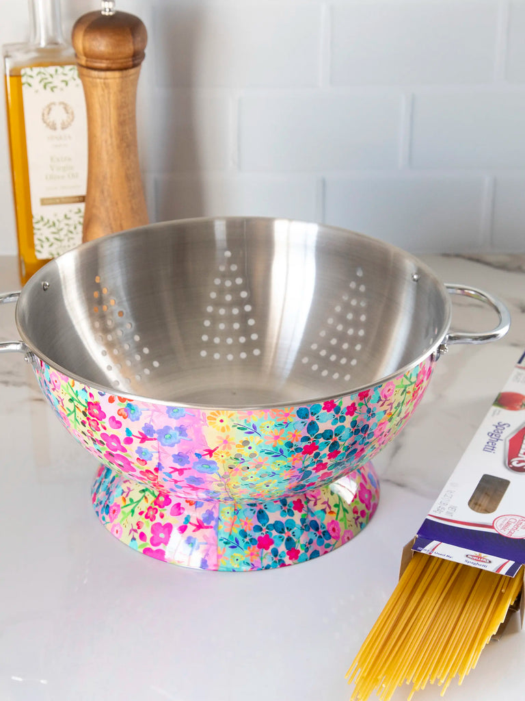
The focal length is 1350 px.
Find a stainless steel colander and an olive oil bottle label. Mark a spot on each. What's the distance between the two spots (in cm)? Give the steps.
Stainless steel colander: pixel (233, 313), depth: about 95.7 cm
Olive oil bottle label: pixel (55, 155), depth: about 105.5 cm
Offset in the image plane: about 18.8 cm
Depth offset = 105.5 - 95.7 = 9.8 cm
Straight-line distance = sqrt(offset in the image plane^2 + depth offset^2) = sqrt(18.8^2 + 9.8^2) = 21.2 cm
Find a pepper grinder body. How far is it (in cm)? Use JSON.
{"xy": [112, 119], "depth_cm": 101.2}
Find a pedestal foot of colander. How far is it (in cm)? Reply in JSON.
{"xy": [235, 521], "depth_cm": 79.4}
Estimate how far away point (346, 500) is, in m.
0.825
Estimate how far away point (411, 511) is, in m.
0.849
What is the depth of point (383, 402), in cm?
73.8
